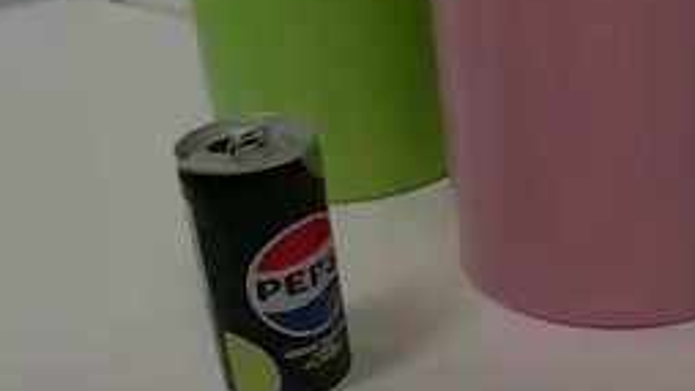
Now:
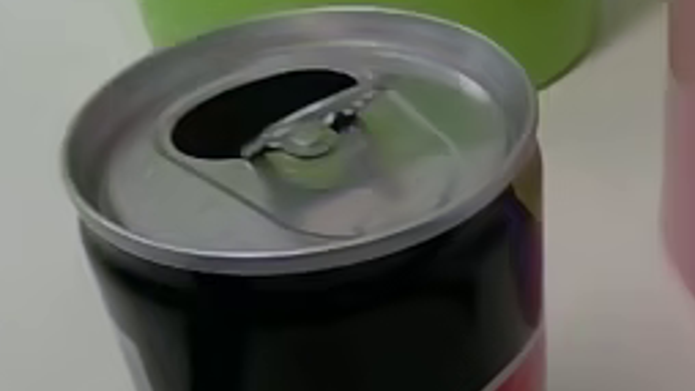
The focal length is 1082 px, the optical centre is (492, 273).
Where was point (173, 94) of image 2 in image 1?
[212, 135]
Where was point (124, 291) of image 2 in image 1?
[186, 184]
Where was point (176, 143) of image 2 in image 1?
[207, 146]
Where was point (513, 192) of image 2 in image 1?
[302, 158]
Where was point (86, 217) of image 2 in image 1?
[177, 161]
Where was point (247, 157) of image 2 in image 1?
[227, 149]
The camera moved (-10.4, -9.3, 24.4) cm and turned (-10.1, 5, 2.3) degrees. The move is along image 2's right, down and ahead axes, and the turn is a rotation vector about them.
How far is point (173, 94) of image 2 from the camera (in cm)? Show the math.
In image 1: (212, 135)
Lens distortion: small
Without the rotation = (212, 135) rotated by (10.1, -5, -2.3) degrees = (85, -58)
Disparity in y = -58 − 94 = -152 px
Pixels from centre = -58 − 273 = -331 px
Depth = (focal length × move down − pixels from centre × move ahead) ÷ disparity = (1082 × (-9.3) − (-331) × 24.4) ÷ (-152) = (-10062.6 − (-8076.4)) ÷ (-152) = -1986.2 ÷ (-152) = 13.1 cm
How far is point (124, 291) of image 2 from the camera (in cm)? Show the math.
In image 1: (186, 184)
Lens distortion: small
Without the rotation = (186, 184) rotated by (10.1, -5, -2.3) degrees = (62, -3)
Disparity in y = -3 − 291 = -294 px
Pixels from centre = -3 − 273 = -276 px
Depth = (focal length × move down − pixels from centre × move ahead) ÷ disparity = (1082 × (-9.3) − (-276) × 24.4) ÷ (-294) = (-10062.6 − (-6734.4)) ÷ (-294) = -3328.2 ÷ (-294) = 11.3 cm
